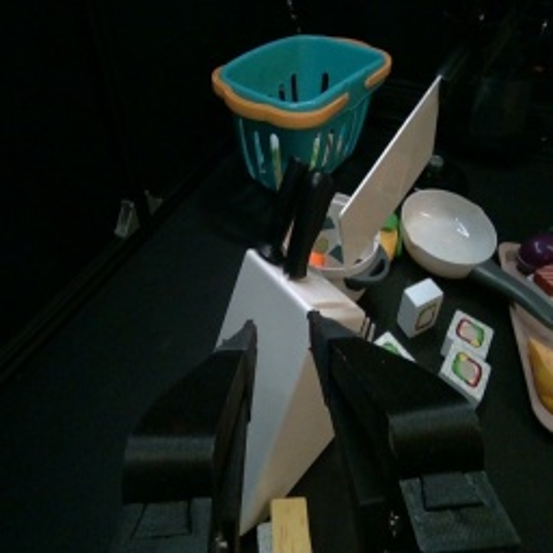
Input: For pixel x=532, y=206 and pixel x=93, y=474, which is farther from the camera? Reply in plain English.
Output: Out of pixel x=532, y=206 and pixel x=93, y=474, the one further from the camera is pixel x=532, y=206.
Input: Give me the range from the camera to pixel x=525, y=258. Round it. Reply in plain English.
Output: Pixel x=525, y=258 has a depth from the camera of 41 centimetres.
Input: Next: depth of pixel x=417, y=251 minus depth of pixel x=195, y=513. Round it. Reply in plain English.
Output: Along the optical axis, pixel x=417, y=251 lies beyond pixel x=195, y=513 by 34 centimetres.
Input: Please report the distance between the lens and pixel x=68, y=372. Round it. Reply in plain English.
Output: Pixel x=68, y=372 has a depth from the camera of 34 centimetres.
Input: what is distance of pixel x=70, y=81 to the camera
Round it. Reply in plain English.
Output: The estimated depth of pixel x=70, y=81 from the camera is 36 centimetres.
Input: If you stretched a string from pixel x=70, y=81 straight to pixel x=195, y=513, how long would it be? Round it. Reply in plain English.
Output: The Euclidean distance from pixel x=70, y=81 to pixel x=195, y=513 measures 41 centimetres.
